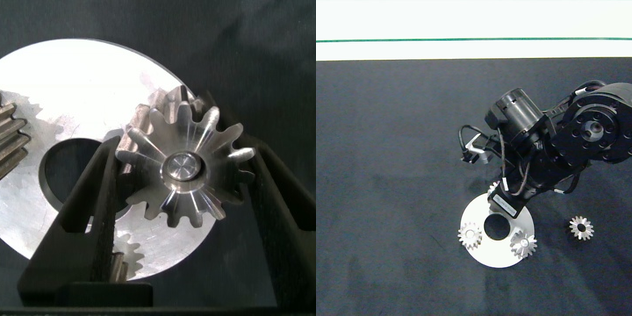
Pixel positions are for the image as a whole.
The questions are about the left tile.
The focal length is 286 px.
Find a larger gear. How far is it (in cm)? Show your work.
Location: (185, 167)
Edge pixels: (131, 128), (238, 202)
Size in pixels = √((238 − 131)² + (202 − 128)²) = 130 px
True size ≈ 4.6 cm
Distance from the camera = focal length × true size ÷ size in pixels = 286 × 4.6 ÷ 130 = 10.1 cm
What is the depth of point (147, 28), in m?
0.117
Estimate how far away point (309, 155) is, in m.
0.134
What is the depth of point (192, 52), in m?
0.119
